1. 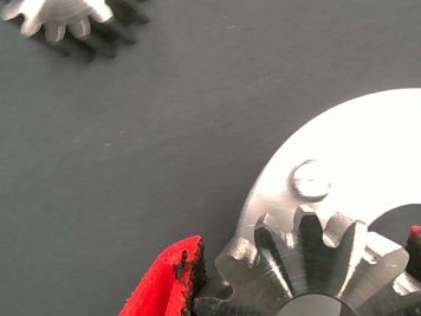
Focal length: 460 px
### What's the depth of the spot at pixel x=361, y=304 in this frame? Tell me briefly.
The depth of the spot at pixel x=361, y=304 is 7.4 cm.

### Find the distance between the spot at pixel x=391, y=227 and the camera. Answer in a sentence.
The distance between the lens and the spot at pixel x=391, y=227 is 17.4 cm.

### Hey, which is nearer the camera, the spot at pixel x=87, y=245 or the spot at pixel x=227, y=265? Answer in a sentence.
Of the spot at pixel x=227, y=265 and the spot at pixel x=87, y=245, the one nearer the lens is the spot at pixel x=227, y=265.

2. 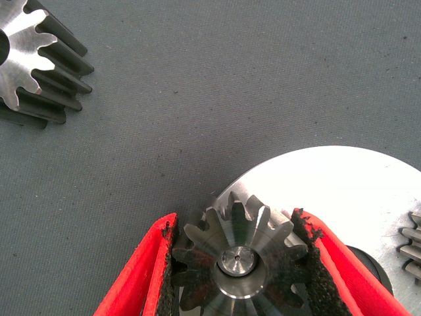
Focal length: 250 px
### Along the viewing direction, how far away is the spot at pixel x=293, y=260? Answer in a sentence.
The spot at pixel x=293, y=260 is at a depth of 7.5 cm.

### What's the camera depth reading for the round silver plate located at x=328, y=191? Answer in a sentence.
Relative to the camera, the round silver plate located at x=328, y=191 sits at a depth of 11.0 cm.

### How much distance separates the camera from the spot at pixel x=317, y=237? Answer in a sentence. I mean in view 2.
By my estimate, the spot at pixel x=317, y=237 is 7.8 cm from the camera.

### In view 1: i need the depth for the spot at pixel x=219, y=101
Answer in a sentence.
The spot at pixel x=219, y=101 appears at a camera distance of 18.2 cm.

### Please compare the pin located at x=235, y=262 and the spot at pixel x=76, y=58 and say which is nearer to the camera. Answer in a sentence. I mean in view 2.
Of the pin located at x=235, y=262 and the spot at pixel x=76, y=58, the shallower in depth is the pin located at x=235, y=262.

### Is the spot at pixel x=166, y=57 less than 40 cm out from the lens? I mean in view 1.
yes

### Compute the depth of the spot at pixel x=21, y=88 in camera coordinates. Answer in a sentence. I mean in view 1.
Measured from the camera, the spot at pixel x=21, y=88 is 19.7 cm away.

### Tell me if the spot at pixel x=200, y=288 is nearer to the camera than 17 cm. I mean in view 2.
yes

